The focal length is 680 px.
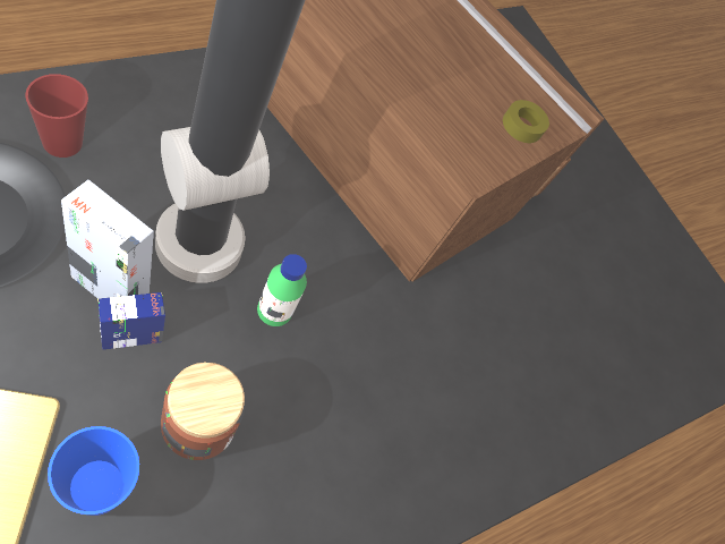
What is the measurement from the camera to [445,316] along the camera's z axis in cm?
100.2

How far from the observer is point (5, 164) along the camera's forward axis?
0.894 metres

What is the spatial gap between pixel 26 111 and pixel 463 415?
749 millimetres

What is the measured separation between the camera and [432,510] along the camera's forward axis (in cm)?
85.7

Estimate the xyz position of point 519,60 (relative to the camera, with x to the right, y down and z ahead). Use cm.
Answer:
(23.4, -31.6, 103.6)

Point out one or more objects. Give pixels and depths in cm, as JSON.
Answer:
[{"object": "bottle", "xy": [282, 291], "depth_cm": 83.5}, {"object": "jar", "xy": [202, 410], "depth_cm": 72.6}, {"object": "cup", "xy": [93, 470], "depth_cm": 75.5}]

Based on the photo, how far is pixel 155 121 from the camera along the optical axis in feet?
3.330

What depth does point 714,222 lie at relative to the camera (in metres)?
2.205

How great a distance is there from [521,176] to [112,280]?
52.8cm

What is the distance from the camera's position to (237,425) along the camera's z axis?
0.749 m

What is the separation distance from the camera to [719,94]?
2556 mm

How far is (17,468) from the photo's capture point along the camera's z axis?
725 millimetres

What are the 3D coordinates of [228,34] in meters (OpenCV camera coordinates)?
(-0.111, -0.196, 0.560)

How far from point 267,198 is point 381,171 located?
18.0cm

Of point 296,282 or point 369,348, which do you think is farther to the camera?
point 369,348

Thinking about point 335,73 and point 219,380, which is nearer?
point 219,380

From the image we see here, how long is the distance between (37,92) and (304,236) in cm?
40.7
